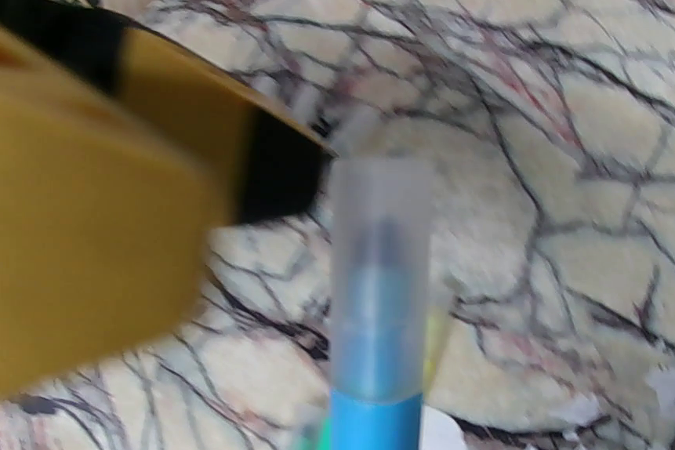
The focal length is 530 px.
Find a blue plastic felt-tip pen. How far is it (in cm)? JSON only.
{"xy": [379, 196], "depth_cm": 7.1}
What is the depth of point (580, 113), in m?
0.274
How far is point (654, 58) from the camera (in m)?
0.275
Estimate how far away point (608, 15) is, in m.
0.300
